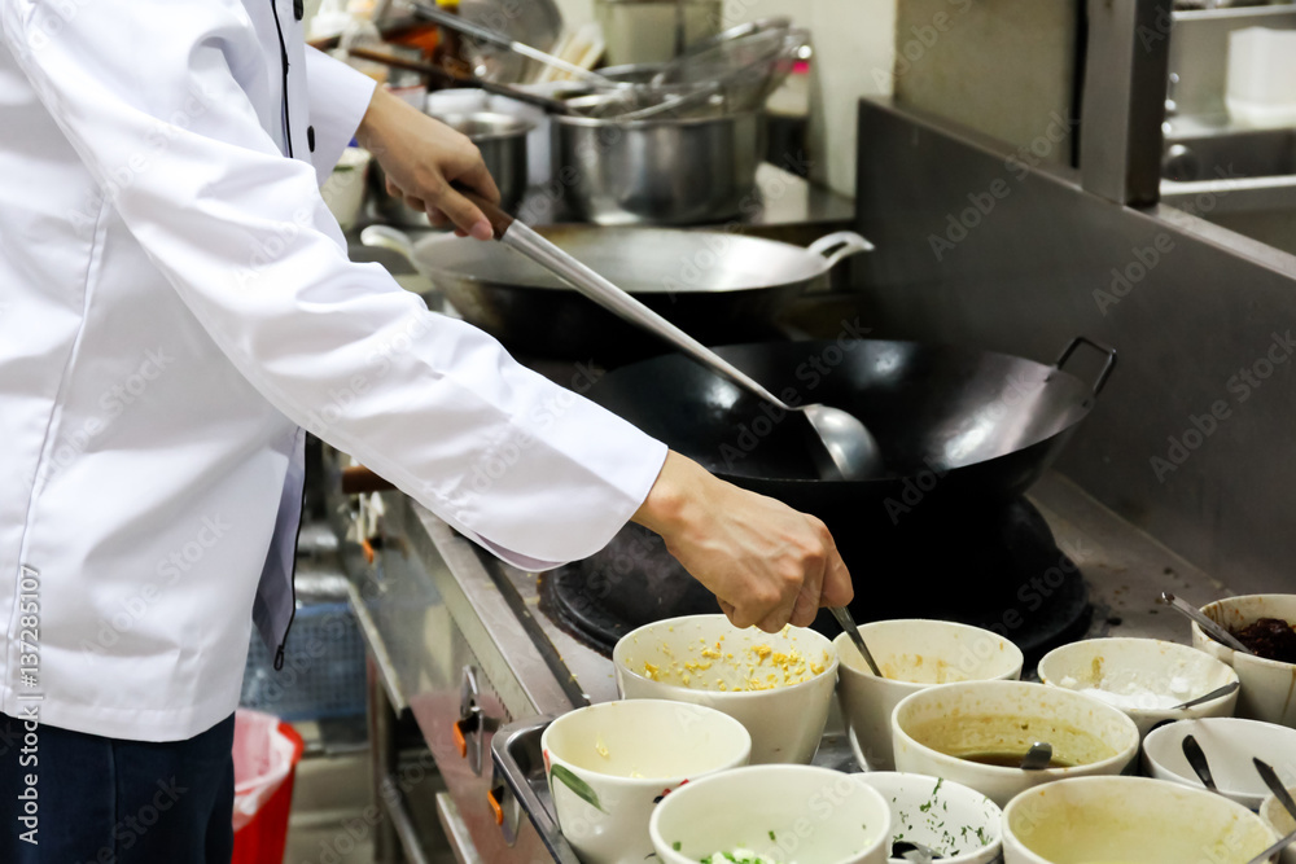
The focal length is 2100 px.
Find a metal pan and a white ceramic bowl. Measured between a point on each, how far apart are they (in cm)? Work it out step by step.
Metal pan: pixel (898, 403), depth ≈ 164.4 cm
White ceramic bowl: pixel (1008, 733), depth ≈ 127.2 cm
Gap in the image plane ≈ 20.7 cm
Depth gap = 164.4 - 127.2 = 37.2 cm
Distance = √(gap in the image plane² + depth gap²) = √(20.7² + 37.2²) = 42.6 cm
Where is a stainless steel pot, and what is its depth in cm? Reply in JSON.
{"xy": [636, 264], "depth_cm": 197.6}
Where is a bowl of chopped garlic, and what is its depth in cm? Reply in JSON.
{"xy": [736, 678], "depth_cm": 137.7}
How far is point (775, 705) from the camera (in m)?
1.262
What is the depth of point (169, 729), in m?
1.338
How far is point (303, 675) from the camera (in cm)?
242.0
